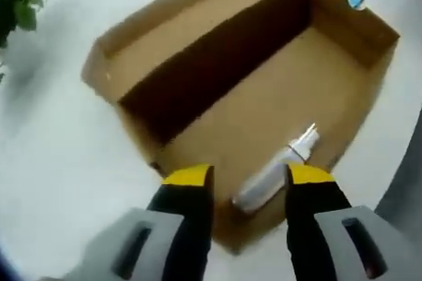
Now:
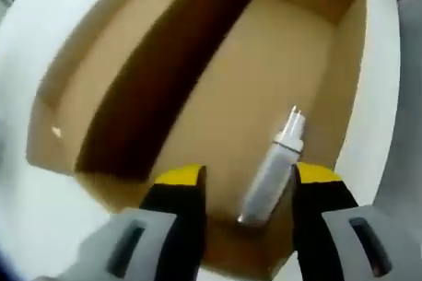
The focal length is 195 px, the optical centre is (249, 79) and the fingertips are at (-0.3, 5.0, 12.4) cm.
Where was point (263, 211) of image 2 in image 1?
[254, 202]
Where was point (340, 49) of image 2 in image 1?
[364, 87]
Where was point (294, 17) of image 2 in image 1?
[333, 55]
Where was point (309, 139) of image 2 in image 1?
[317, 153]
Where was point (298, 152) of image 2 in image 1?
[303, 160]
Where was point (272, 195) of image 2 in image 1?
[266, 192]
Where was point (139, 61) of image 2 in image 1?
[193, 54]
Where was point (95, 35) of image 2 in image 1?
[161, 20]
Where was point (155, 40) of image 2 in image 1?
[212, 41]
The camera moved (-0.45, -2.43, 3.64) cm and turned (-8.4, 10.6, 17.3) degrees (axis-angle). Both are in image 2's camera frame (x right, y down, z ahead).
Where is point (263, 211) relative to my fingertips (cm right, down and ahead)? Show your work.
Same point in image 1: (254, 202)
Lens distortion: too large to triangulate
Depth by eye ~ 13.6 cm
Right of the camera ~ 1.2 cm
Down from the camera ~ 11.1 cm
From the fingertips = (right, down, depth) - fingertips = (1.2, 11.1, 13.6) - (-0.3, 5.0, 12.4) = (1.5, 6.1, 1.2) cm
Would the fingertips close on that exact spot? no
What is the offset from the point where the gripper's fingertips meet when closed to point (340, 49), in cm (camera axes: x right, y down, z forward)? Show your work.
Same point in image 1: (364, 87)
Lens distortion: too large to triangulate
Depth by eye ~ 19.2 cm
Right of the camera ~ 9.8 cm
Down from the camera ~ -3.2 cm
From the fingertips = (right, down, depth) - fingertips = (9.8, -3.2, 19.2) - (-0.3, 5.0, 12.4) = (10.1, -8.2, 6.8) cm
Would the fingertips close on that exact spot? no
